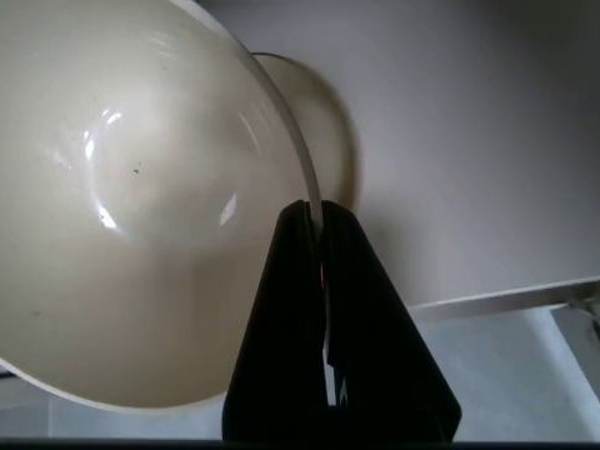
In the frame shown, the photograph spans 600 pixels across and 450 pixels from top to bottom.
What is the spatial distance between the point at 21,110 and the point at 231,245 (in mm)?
99

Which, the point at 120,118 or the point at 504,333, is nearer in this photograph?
the point at 120,118

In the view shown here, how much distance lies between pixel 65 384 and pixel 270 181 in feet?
0.37

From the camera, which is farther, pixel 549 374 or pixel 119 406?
pixel 549 374

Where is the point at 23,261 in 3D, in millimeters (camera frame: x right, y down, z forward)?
(-119, 16, 169)

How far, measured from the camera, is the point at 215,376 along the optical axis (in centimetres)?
14.7

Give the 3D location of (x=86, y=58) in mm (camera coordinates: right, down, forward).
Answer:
(-81, -63, 151)

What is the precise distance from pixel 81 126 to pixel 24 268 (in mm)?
65

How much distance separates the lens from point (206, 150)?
168mm

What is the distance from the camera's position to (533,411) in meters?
0.52

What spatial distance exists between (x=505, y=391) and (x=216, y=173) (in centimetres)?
53.2

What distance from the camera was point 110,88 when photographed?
162mm

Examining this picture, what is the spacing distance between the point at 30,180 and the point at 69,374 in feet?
0.27

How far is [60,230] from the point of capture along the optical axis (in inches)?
7.02

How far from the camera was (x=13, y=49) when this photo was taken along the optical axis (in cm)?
14.0

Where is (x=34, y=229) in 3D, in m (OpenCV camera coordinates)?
(-0.117, 0.002, 0.173)

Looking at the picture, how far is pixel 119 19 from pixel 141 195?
73mm

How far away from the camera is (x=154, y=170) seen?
0.582 ft

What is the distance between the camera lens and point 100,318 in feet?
0.56

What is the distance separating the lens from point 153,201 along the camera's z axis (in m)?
0.18

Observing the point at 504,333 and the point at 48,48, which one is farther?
the point at 504,333
